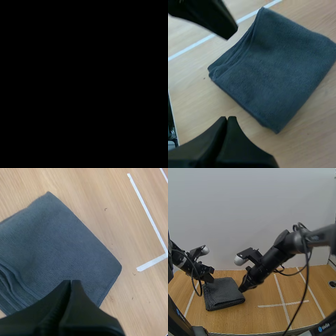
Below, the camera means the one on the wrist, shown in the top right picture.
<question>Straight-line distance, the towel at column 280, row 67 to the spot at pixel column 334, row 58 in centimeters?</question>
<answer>Approx. 8.7 centimeters</answer>
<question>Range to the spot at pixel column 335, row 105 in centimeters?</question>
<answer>Approx. 22.8 centimeters</answer>
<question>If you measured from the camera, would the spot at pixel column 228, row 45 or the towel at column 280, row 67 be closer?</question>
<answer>The towel at column 280, row 67</answer>
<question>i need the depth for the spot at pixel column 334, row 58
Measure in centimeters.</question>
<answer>Approx. 23.1 centimeters</answer>
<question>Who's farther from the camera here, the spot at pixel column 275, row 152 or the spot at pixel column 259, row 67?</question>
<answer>The spot at pixel column 259, row 67</answer>
